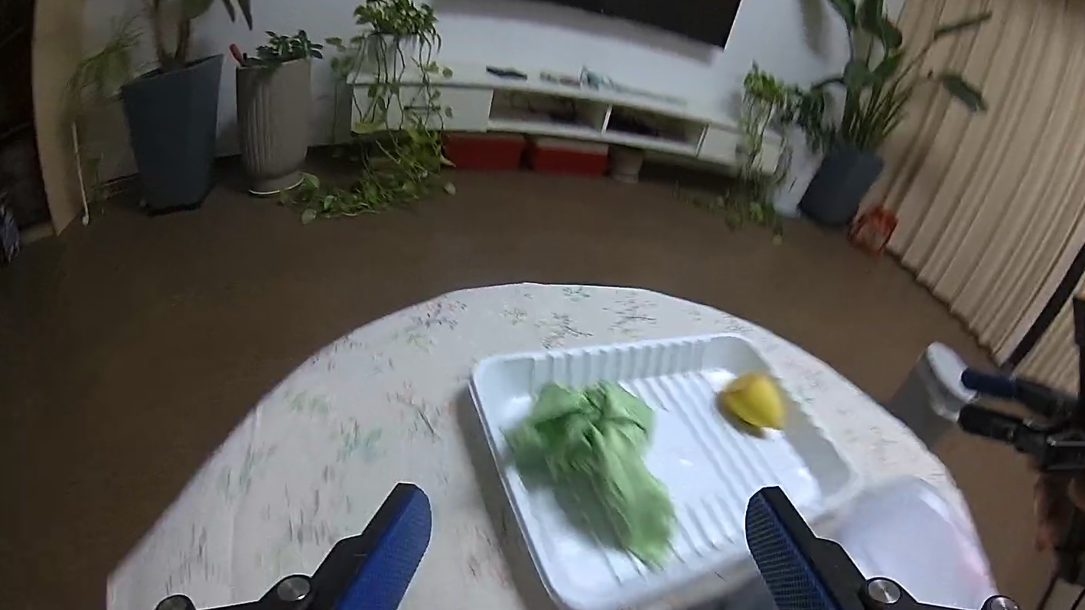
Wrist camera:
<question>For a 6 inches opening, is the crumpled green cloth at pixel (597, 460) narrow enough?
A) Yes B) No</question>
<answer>A) Yes</answer>
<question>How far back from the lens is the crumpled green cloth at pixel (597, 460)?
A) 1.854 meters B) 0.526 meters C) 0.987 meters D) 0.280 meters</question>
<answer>D) 0.280 meters</answer>
